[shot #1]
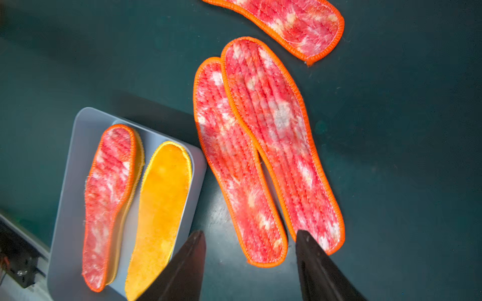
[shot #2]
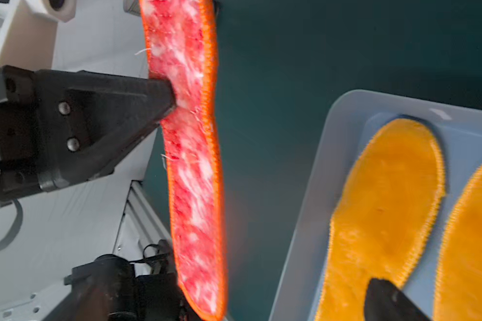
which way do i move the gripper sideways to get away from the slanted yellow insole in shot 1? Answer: right
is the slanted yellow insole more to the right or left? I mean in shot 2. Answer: right
